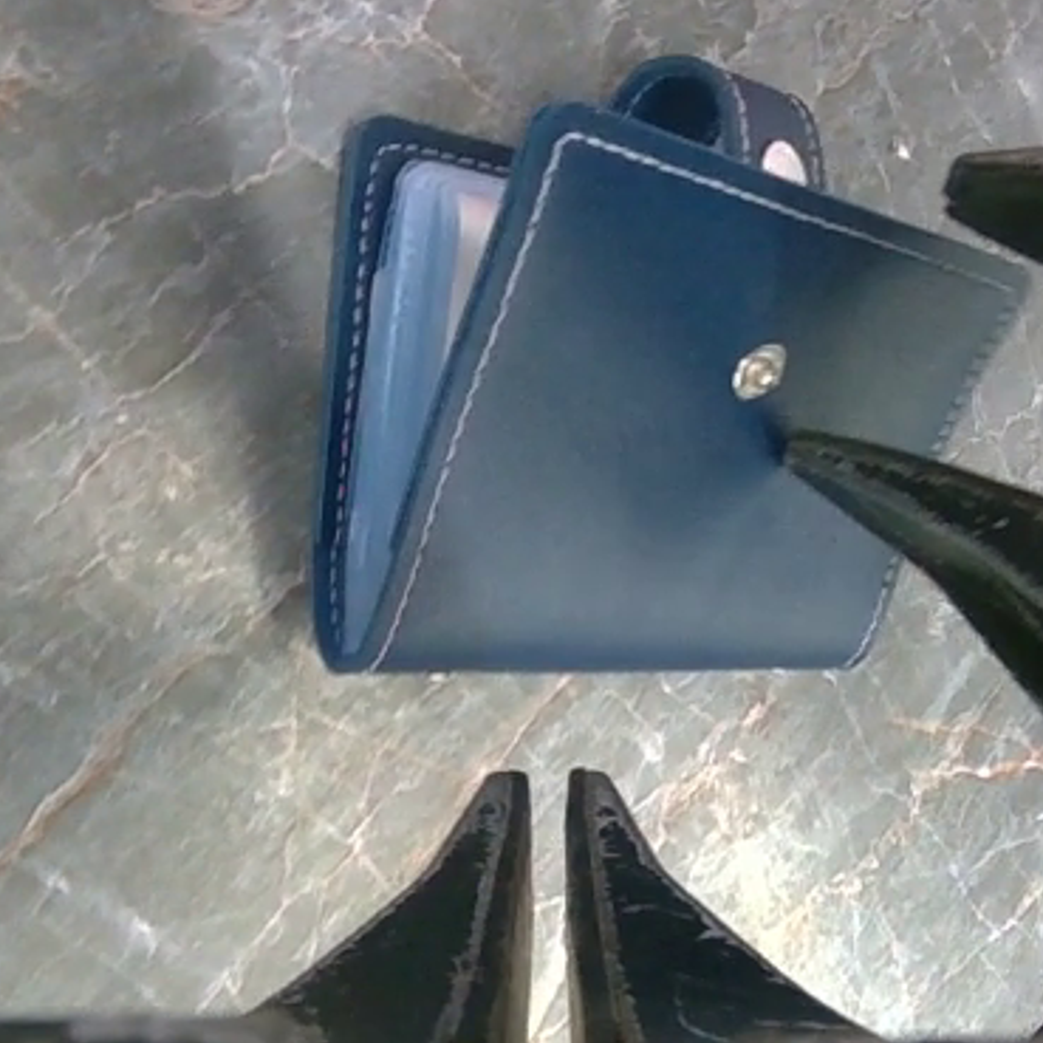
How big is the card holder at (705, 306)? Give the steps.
Actual span ≈ 9.1 cm
Edges: (667, 60), (667, 668)
Span in pixels = 668 - 60 = 608 px
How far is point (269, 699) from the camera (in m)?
0.174
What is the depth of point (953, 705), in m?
0.270
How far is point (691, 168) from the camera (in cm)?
14.7
